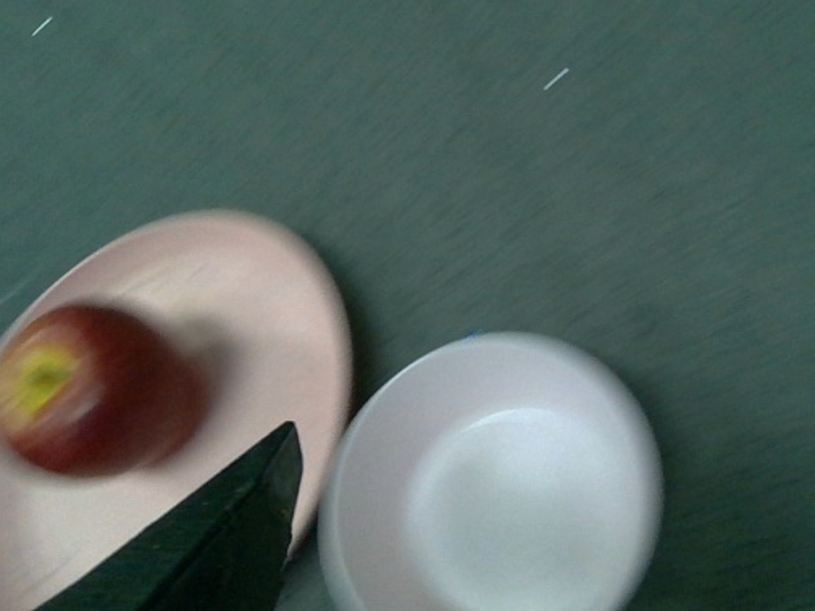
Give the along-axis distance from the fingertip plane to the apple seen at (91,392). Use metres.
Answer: 0.132 metres
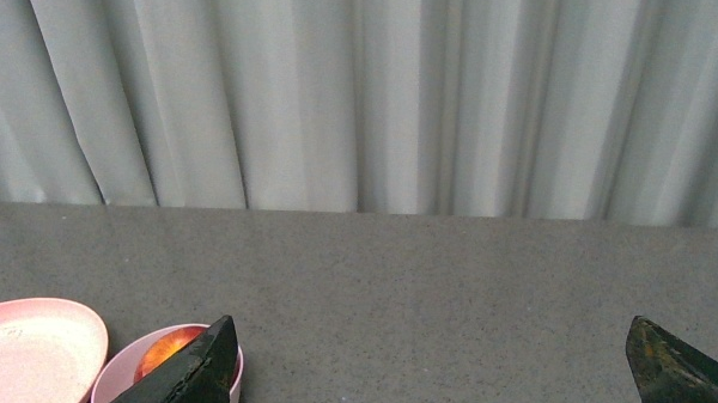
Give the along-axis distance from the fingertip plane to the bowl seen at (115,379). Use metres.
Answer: 0.208 metres
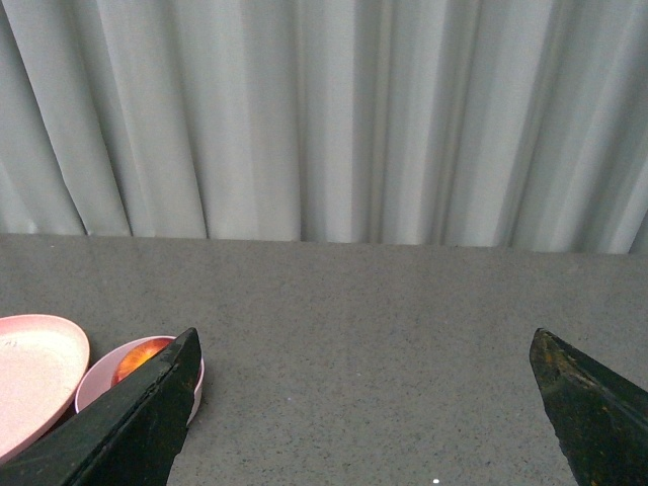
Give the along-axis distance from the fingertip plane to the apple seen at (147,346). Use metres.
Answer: 0.232 metres
